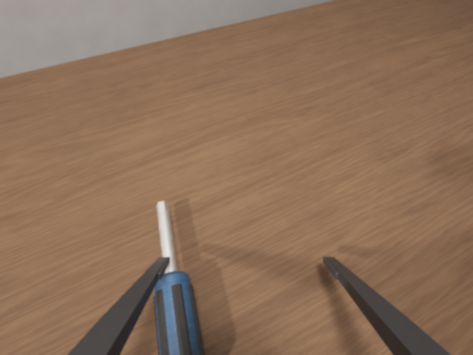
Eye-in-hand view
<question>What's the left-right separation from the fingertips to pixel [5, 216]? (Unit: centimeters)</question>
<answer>left by 21 centimetres</answer>
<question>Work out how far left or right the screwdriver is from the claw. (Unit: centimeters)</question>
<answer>left by 4 centimetres</answer>
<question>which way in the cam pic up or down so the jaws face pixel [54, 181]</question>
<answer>up</answer>
